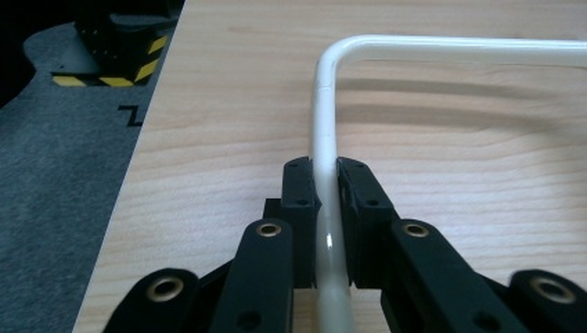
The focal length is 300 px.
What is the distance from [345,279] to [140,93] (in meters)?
1.14

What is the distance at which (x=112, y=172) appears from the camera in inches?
33.81

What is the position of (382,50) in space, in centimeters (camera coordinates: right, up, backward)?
(4.3, 5.7, -14.7)

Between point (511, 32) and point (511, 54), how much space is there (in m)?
0.10

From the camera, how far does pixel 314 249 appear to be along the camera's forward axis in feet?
0.26

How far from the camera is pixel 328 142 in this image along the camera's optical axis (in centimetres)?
10.0

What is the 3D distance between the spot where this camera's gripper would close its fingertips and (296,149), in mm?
43

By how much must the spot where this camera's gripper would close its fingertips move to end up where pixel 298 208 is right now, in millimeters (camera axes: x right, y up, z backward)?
(-9, -3, 39)

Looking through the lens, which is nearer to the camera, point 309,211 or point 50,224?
point 309,211

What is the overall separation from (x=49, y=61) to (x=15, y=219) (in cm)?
66.1

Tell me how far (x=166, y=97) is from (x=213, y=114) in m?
0.03

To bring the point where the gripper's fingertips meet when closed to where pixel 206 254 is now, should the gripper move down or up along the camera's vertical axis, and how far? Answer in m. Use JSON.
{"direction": "down", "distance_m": 0.027}

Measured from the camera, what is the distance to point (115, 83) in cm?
105.8

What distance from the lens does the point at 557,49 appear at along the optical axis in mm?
145

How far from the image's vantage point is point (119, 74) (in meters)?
1.06

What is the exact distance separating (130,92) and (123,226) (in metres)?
1.08

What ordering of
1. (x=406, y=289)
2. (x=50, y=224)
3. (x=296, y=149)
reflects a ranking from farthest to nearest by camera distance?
(x=50, y=224) → (x=296, y=149) → (x=406, y=289)

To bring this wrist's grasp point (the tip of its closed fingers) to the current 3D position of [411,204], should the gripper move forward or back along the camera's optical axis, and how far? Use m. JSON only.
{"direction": "forward", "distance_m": 0.023}

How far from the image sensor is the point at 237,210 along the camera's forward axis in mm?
131

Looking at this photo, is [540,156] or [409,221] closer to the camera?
[409,221]

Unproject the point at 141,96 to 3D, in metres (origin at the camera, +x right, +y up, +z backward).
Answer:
(-0.525, 0.244, -1.030)

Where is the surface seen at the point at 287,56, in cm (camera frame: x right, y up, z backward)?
(-0.5, 7.2, -19.6)

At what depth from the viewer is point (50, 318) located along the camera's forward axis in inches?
25.98

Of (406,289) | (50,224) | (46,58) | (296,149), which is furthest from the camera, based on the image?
(46,58)

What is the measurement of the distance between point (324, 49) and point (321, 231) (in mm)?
153

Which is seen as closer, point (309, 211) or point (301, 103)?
point (309, 211)

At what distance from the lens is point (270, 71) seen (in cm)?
18.6
